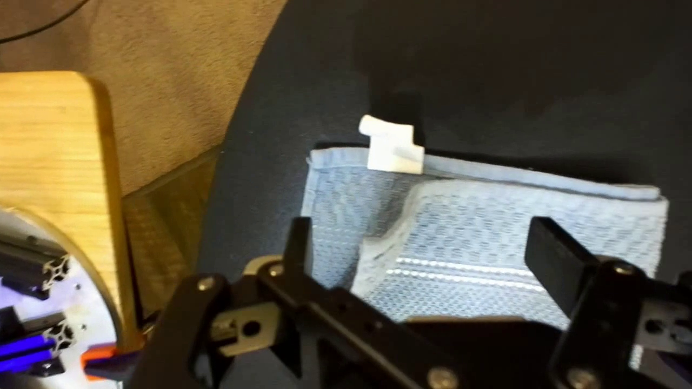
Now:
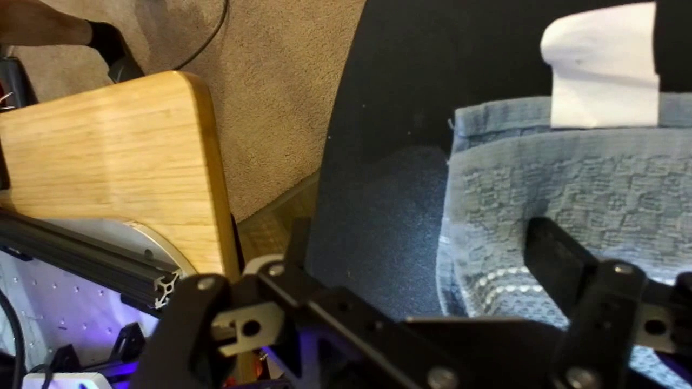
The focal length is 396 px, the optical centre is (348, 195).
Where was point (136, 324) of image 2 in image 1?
[12, 307]
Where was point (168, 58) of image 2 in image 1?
[25, 15]
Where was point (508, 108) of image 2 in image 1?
[344, 153]
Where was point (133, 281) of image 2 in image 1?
[17, 264]
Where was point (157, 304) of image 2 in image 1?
[44, 287]
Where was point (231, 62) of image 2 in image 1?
[105, 33]
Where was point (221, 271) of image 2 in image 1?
[112, 255]
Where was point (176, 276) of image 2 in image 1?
[64, 261]
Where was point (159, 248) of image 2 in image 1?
[44, 234]
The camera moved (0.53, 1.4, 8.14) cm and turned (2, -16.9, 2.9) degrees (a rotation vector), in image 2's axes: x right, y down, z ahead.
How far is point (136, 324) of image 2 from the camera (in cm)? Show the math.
In image 1: (12, 307)
Lens distortion: small
With the camera's turn undone = (12, 307) rotated by (-2, 16.9, -2.9) degrees = (179, 313)
Parallax in x = 179 − 136 = 43 px
Pixels from centre = 179 − 348 = -169 px
Depth = (focal length × move right − pixels from centre × move ahead) / parallax = (396 × 0.53 − (-169) × 8.14) / 43 = (209.88 − (-1375.66)) / 43 = 1585.54 / 43 = 36.9 cm
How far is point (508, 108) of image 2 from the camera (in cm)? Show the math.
In image 1: (344, 153)
Lens distortion: small
With the camera's turn undone = (344, 153) rotated by (-2, 16.9, -2.9) degrees = (462, 163)
Parallax in y = 163 − 108 = 55 px
Pixels from centre = 163 − 195 = -32 px
Depth = (focal length × move down − pixels from centre × move ahead) / parallax = (396 × 1.4 − (-32) × 8.14) / 55 = (554.4 − (-260.48)) / 55 = 814.88 / 55 = 14.8 cm
